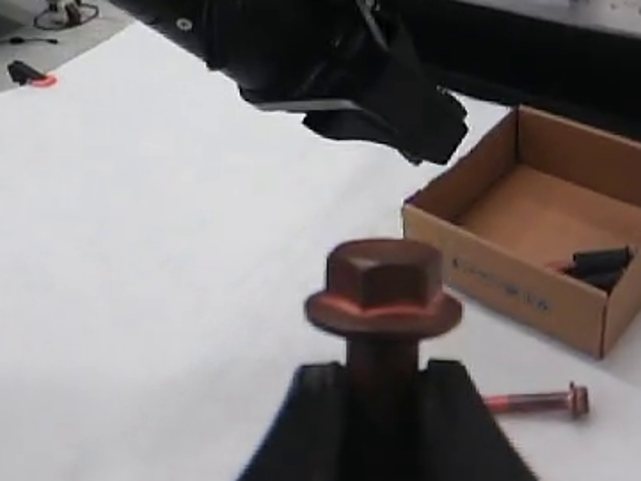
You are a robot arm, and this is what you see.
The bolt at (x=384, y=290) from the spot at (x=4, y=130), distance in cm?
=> ~76.6 cm.
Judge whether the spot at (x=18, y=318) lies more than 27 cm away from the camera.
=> Yep.
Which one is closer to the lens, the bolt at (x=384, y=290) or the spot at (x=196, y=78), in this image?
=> The bolt at (x=384, y=290).
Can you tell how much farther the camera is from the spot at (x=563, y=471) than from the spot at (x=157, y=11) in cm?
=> ~13.1 cm.
